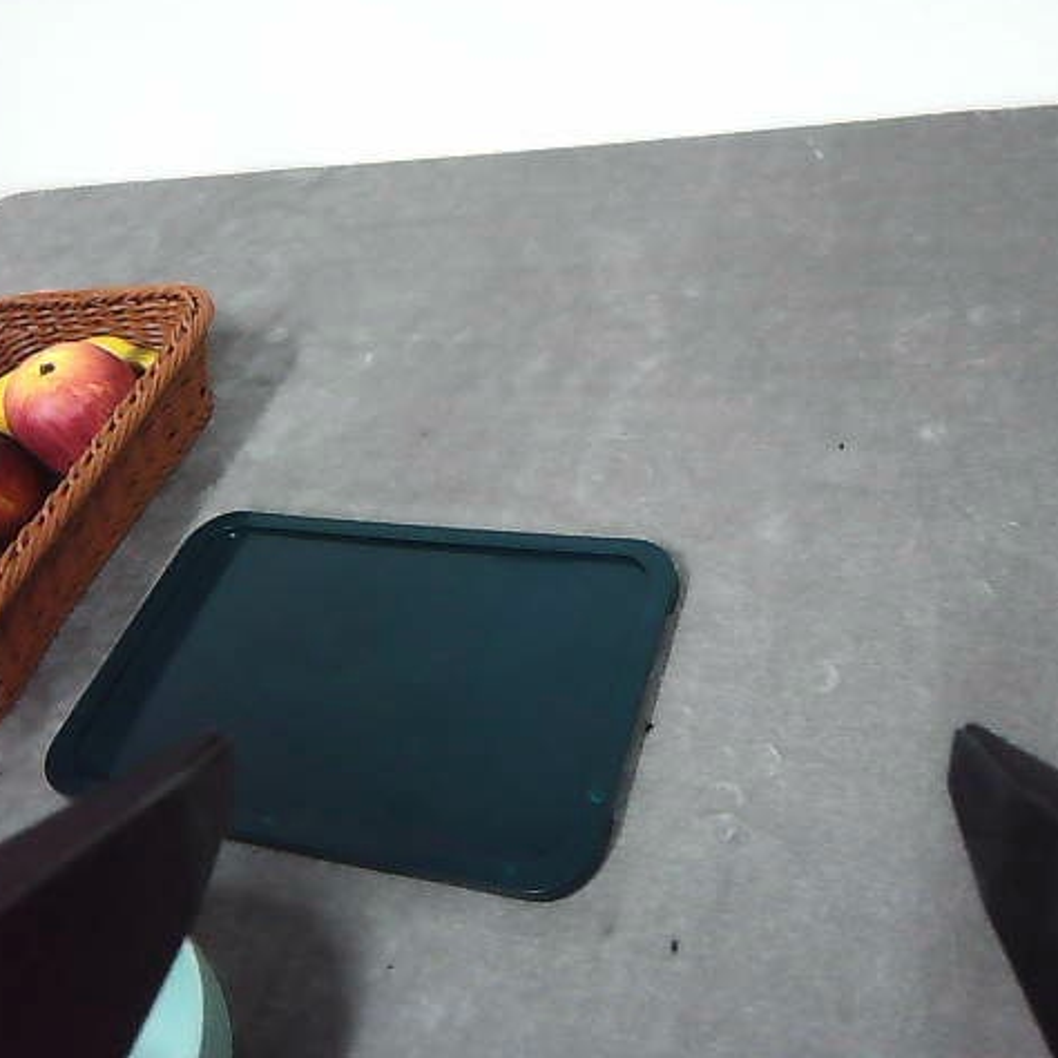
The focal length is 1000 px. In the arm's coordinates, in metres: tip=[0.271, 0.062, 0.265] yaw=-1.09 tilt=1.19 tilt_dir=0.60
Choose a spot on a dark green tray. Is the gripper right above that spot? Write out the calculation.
Dark green tray: pixel (427, 690)
Spot straight below the gripper: below the picture
Gap right in the picture ~ -0.139 m
Gap up in the picture ~ 0.191 m
Picture right, in the arm's axes = (cos(yaw), sin(yaw)) = (cos(-1.09), sin(-1.09)) = (0.462, -0.887)
Picture up, in the arm's axes = (-sin(yaw), cos(yaw)) = (0.887, 0.462)
Move = gap right * picture right + gap up * picture up = -0.139 * (0.462, -0.887) + 0.191 * (0.887, 0.462) = (0.105, 0.212) m
New position = tip + move = (0.271, 0.062) + (0.105, 0.212) = (0.376, 0.274) m
Distance to move = sqrt(0.105**2 + 0.212**2) = 0.237 m
Lined up (within 0.02 m)? 0.237 >= 0.02, so no
